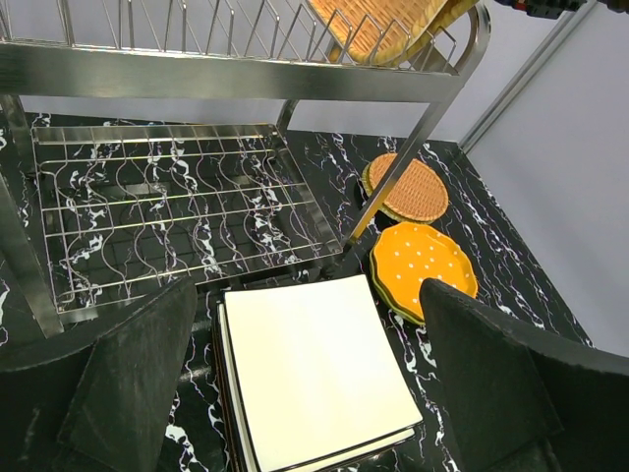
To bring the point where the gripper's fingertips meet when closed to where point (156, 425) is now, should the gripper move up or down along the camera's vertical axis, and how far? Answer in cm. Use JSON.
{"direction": "down", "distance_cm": 3.4}

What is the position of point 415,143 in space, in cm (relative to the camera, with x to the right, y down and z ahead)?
(10.7, -10.4, 41.4)

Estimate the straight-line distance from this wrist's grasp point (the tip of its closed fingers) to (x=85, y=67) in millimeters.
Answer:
179

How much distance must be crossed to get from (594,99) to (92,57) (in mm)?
891

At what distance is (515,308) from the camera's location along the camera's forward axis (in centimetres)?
73.8

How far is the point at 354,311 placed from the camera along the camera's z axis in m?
0.538

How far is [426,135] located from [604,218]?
1.872 feet

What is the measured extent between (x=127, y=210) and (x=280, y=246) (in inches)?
9.39

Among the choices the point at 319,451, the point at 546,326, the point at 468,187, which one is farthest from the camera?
the point at 468,187

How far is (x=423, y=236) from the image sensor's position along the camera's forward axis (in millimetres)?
714

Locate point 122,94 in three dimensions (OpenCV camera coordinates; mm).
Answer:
(-117, -87, 229)

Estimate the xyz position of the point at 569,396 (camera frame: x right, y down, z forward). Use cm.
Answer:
(4.3, 2.7, 6.4)

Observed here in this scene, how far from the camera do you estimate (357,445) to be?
44.1cm

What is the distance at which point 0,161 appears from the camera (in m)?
0.545

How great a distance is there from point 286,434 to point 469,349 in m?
0.375

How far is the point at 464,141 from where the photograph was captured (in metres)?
1.025

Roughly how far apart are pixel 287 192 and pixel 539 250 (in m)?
0.595

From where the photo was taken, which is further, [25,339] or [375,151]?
[375,151]

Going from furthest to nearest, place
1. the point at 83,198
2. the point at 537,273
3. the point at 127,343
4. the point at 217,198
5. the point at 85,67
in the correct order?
the point at 537,273 > the point at 217,198 > the point at 83,198 > the point at 85,67 > the point at 127,343

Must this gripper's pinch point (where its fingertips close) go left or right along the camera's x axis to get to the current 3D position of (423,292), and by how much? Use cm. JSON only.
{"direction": "right", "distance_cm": 4.3}

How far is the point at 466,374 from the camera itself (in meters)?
0.107

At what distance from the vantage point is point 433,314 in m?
0.135

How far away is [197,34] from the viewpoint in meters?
0.588

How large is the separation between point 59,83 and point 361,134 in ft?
2.449

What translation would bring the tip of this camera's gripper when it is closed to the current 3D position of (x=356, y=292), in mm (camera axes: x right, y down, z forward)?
(60, 57, 405)

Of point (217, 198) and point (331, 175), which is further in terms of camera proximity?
point (331, 175)

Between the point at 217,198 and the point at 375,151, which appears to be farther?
the point at 375,151
